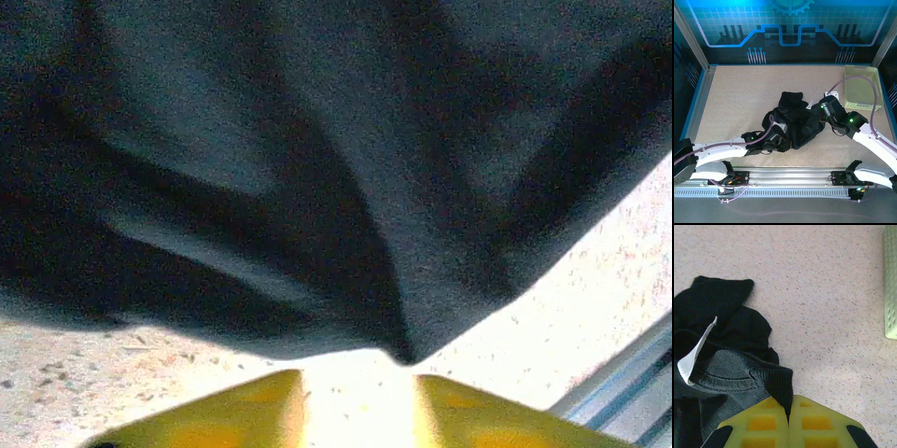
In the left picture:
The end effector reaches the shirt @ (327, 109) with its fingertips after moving 1.1 centimetres to the left, 3.1 centimetres up and 9.8 centimetres forward.
